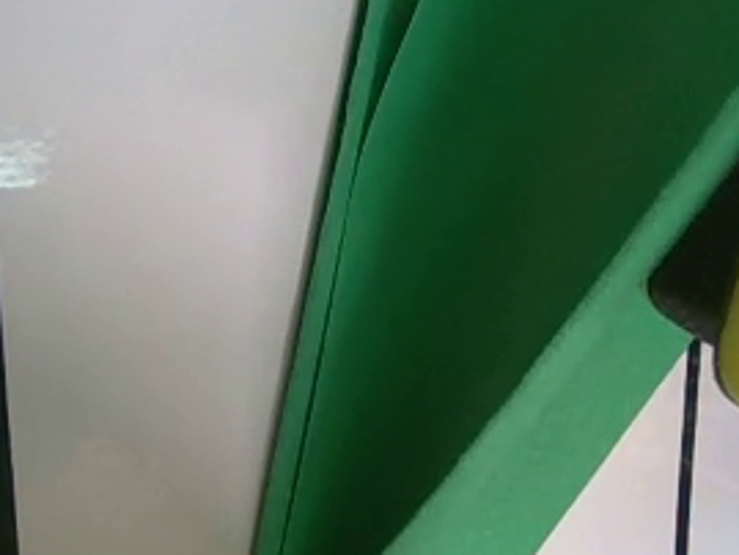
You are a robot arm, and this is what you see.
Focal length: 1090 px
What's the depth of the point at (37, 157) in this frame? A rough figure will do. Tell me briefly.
Around 69 millimeters.
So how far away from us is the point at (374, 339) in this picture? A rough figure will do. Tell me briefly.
Around 89 millimeters.
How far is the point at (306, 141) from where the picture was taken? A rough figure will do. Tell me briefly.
Maybe 87 millimeters.
